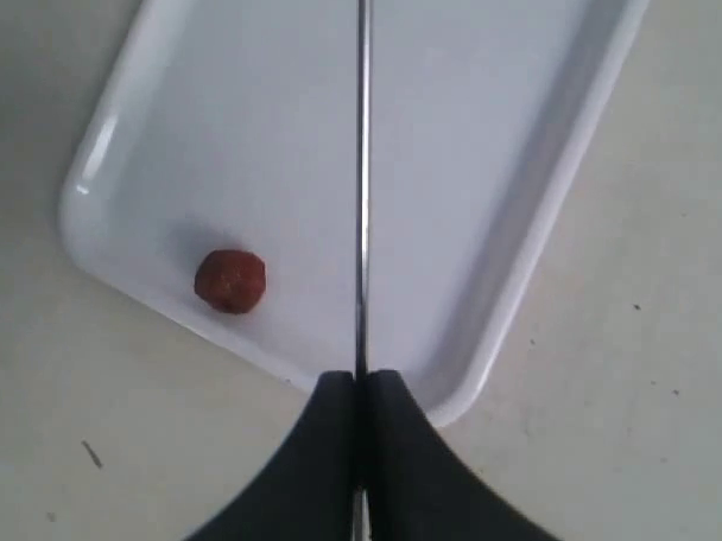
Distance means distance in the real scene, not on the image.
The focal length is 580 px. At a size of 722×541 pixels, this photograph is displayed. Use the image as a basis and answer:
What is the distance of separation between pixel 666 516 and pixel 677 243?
0.271ft

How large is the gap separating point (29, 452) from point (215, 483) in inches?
3.62

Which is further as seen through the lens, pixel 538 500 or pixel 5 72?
pixel 5 72

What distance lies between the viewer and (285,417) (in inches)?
8.70

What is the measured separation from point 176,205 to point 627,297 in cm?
17.6

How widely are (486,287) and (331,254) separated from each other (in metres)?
0.06

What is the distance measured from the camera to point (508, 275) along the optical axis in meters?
0.19

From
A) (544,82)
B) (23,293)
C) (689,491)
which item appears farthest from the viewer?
(23,293)

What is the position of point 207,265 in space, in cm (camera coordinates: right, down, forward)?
(-5.7, -0.2, 21.7)

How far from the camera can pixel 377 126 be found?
221 mm

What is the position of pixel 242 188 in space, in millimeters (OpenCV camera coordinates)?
(-48, -34, 236)

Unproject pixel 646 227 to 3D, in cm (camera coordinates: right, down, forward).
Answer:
(9.2, -1.4, 19.0)

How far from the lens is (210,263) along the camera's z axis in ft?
0.71

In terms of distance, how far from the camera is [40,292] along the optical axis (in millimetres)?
263

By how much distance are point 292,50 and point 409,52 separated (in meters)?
0.05

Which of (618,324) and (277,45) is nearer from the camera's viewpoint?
(618,324)

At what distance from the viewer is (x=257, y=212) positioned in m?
0.23

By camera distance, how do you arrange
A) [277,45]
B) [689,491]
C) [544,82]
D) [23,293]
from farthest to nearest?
[23,293], [277,45], [544,82], [689,491]

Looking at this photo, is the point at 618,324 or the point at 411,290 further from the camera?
the point at 411,290

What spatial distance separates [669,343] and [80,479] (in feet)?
0.75

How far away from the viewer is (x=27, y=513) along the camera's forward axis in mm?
252

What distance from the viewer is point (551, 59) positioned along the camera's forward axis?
0.669 ft

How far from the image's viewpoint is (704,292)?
0.18 metres
